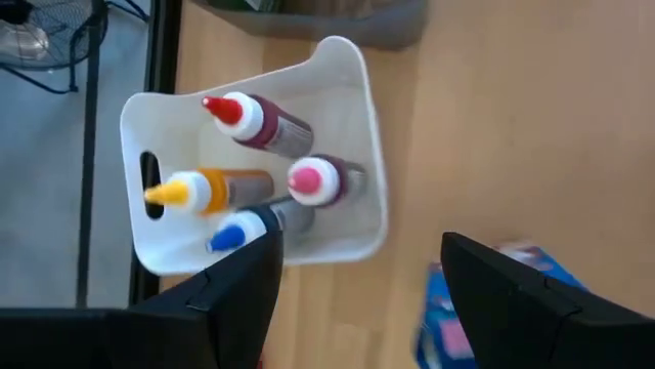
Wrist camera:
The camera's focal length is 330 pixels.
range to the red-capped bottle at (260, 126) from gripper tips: 129 mm
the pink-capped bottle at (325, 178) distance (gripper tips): 82 mm
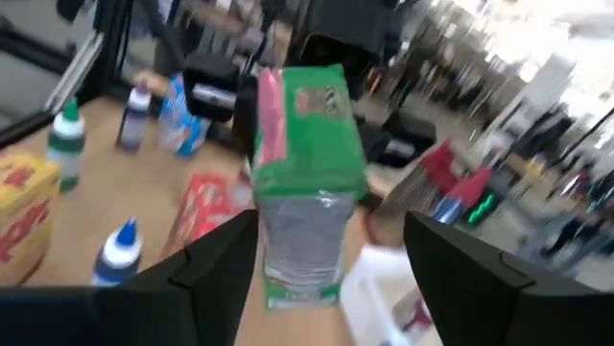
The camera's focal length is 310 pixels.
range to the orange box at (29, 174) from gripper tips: 257 mm
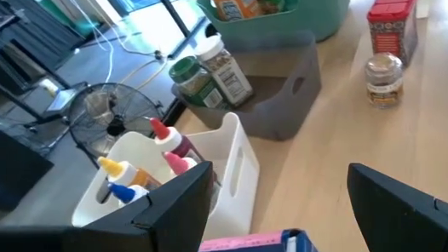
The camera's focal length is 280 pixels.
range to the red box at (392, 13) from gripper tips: 305 mm
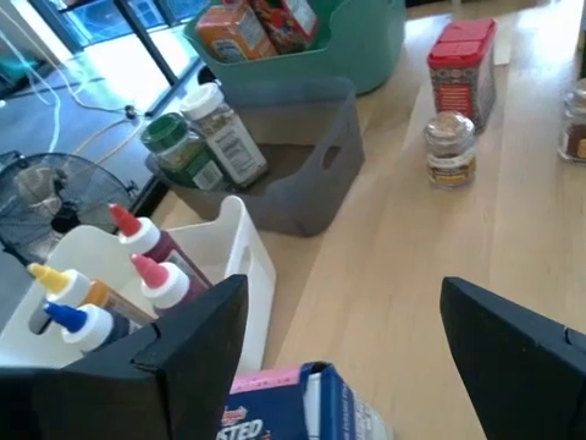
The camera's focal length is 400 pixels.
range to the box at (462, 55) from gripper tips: 298 mm
